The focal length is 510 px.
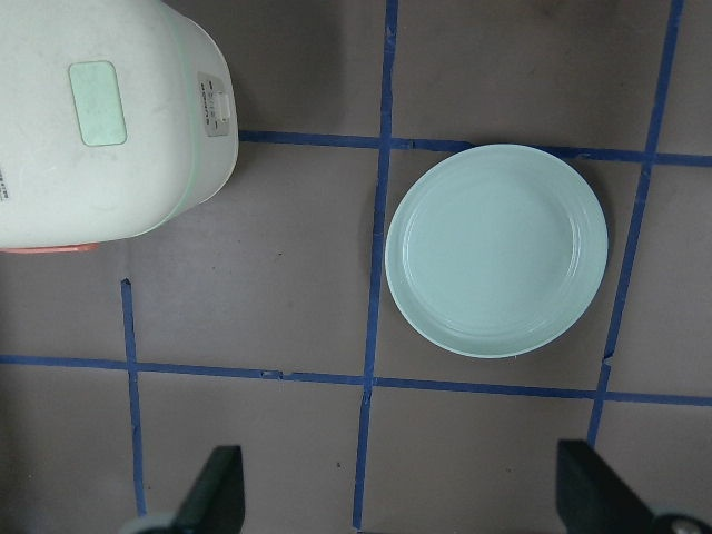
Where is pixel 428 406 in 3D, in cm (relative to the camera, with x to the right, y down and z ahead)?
(7.0, 15.1, 54.3)

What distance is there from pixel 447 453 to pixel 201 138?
0.413m

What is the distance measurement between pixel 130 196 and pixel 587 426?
19.42 inches

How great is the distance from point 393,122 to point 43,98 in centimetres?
27.5

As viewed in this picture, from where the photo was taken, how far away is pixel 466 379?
53.3 cm

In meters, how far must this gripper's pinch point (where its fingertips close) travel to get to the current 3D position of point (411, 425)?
0.408

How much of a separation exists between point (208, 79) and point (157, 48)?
2.81 inches

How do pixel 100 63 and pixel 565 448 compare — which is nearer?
pixel 565 448

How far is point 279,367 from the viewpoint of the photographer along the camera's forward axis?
0.535 metres

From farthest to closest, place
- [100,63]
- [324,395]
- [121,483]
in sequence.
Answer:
[121,483], [324,395], [100,63]

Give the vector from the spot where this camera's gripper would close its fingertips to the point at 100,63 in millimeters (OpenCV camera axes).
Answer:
(-155, -170, 122)

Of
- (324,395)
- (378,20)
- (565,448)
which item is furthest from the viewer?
(324,395)

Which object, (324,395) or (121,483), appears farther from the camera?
(121,483)

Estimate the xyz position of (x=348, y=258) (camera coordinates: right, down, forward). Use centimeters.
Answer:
(-1.4, -0.5, 50.2)

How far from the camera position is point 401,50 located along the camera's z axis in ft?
1.473

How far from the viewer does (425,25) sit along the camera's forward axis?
1.453 feet

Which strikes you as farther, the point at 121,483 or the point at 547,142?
the point at 121,483

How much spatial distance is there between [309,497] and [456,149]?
410mm

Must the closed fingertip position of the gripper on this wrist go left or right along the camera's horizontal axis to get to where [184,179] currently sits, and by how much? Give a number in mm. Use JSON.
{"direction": "left", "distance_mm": 123}

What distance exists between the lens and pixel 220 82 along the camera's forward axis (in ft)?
1.290

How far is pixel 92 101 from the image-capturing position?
28.7 cm

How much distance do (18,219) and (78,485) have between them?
16.09 inches

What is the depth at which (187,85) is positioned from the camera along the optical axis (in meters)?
0.318

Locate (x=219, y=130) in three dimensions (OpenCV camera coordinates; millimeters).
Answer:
(-107, -99, 384)

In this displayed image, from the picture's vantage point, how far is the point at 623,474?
558mm

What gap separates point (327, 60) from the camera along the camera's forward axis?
453 millimetres

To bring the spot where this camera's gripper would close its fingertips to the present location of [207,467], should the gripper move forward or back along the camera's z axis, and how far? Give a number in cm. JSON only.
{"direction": "back", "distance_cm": 2.8}
